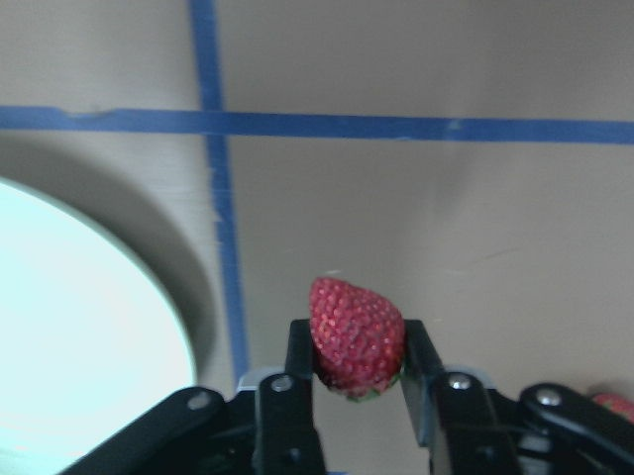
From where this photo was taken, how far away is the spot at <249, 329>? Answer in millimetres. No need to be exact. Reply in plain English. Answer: Roughly 245 millimetres from the viewpoint.
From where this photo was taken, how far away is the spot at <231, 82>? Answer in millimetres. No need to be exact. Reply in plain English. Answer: Roughly 184 millimetres from the viewpoint.
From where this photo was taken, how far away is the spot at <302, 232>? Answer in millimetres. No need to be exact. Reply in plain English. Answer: Roughly 217 millimetres from the viewpoint.
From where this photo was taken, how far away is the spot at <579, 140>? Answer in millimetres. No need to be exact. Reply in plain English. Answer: Roughly 195 millimetres from the viewpoint.
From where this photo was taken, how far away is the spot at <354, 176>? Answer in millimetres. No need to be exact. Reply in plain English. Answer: Roughly 203 millimetres from the viewpoint.
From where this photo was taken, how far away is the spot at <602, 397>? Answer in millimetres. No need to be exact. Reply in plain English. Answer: Roughly 260 millimetres from the viewpoint.
